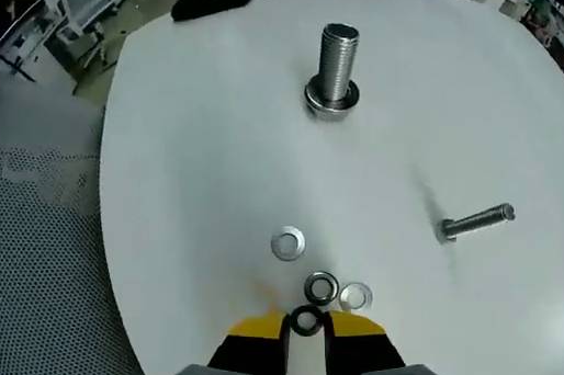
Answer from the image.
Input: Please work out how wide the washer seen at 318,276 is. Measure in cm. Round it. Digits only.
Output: 2
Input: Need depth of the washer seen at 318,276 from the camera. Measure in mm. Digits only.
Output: 129
